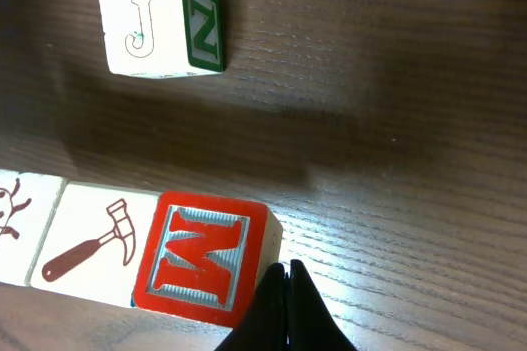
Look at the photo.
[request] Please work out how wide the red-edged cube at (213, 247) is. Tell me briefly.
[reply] Roughly 3.0 centimeters.
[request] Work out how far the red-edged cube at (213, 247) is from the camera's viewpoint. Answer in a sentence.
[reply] It's 7.9 centimeters away.
